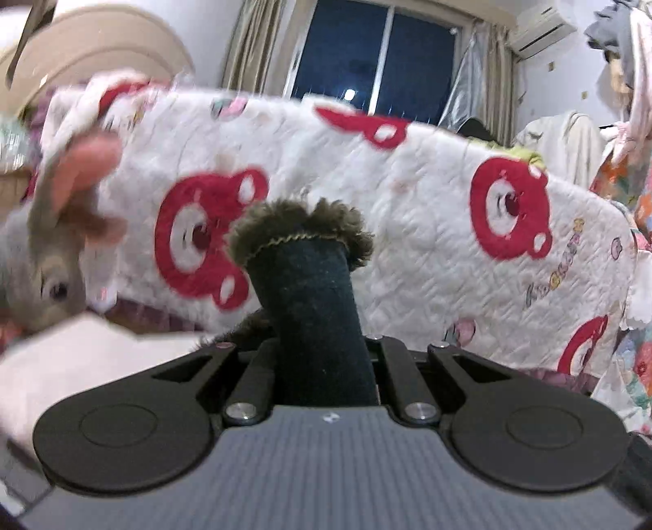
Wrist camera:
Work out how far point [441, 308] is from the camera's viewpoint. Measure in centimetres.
54.1
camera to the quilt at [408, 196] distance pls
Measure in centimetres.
54.3
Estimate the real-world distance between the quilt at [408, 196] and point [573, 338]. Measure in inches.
22.7
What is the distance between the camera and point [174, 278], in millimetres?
493
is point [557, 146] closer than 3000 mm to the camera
Yes
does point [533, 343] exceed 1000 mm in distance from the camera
No
